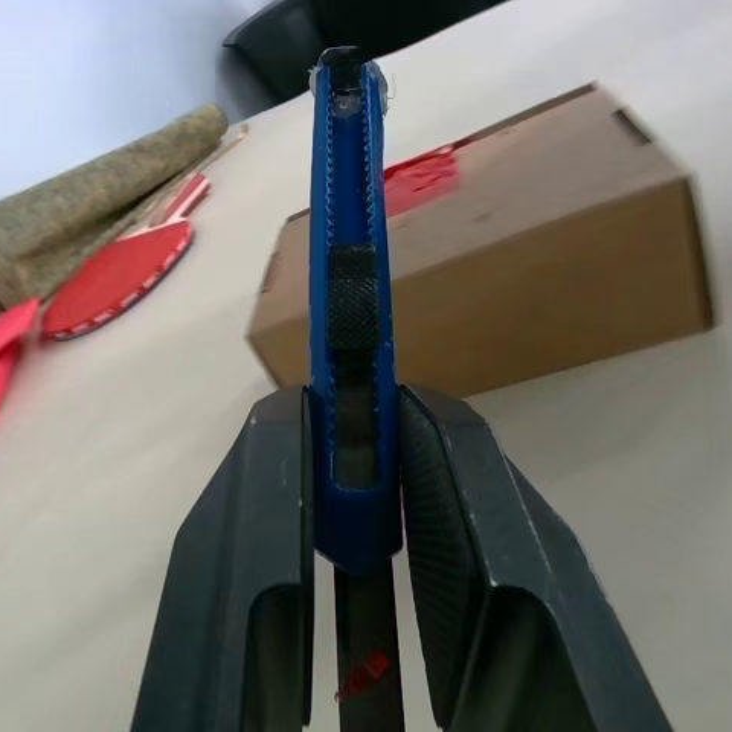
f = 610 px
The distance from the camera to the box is 7.5 inches.
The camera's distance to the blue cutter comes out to 3.9 inches.
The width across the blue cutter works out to 0.5 inches.
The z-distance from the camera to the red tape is 10.2 inches.
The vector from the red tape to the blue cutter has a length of 7.1 inches.
